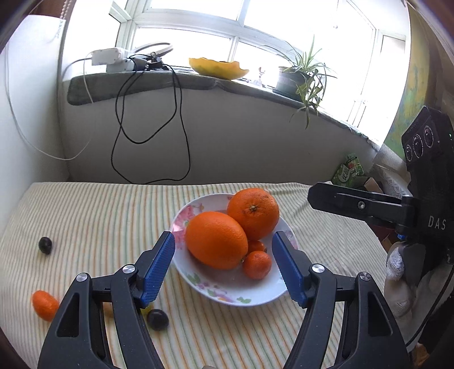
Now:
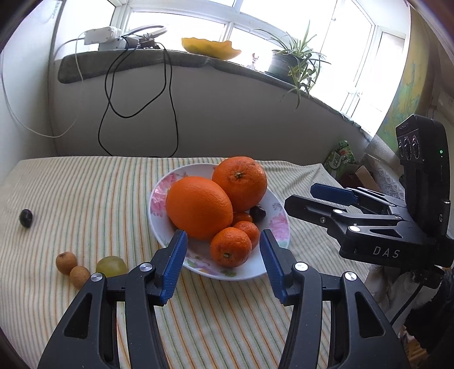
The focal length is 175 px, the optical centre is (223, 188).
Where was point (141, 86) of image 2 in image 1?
[152, 110]
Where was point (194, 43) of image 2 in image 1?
[202, 64]
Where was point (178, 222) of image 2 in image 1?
[198, 255]
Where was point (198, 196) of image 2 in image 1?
[216, 233]
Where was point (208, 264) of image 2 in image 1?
[226, 293]
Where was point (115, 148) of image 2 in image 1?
[128, 170]
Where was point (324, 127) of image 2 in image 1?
[332, 142]
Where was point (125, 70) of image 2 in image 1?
[135, 94]
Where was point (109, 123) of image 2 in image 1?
[122, 147]
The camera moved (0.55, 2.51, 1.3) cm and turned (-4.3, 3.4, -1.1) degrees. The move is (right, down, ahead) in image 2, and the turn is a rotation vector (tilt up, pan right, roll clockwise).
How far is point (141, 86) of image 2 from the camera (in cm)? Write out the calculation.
Match in image 1: (152, 110)
Lens distortion: too large to triangulate
Depth ≈ 35.4 cm
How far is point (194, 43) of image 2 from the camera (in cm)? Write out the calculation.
Match in image 1: (202, 64)
Lens distortion: too large to triangulate
Depth ≈ 36.1 cm
